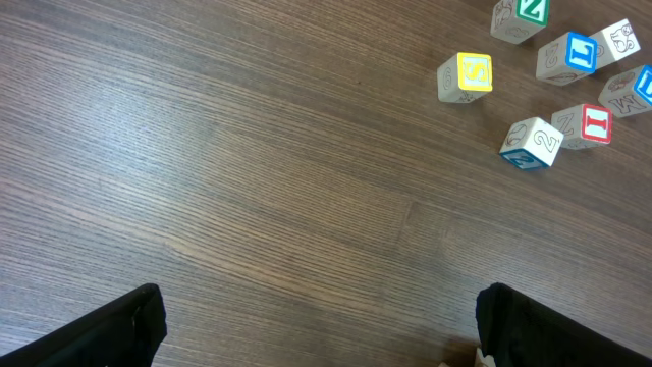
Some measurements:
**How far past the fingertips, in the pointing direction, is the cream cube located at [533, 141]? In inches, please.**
About 7 inches, forward only.

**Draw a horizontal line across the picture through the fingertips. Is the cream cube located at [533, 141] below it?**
No.

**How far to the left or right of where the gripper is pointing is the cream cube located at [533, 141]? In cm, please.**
From here, 16 centimetres right.

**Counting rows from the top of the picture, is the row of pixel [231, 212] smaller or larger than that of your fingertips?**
The row number is smaller for pixel [231, 212].

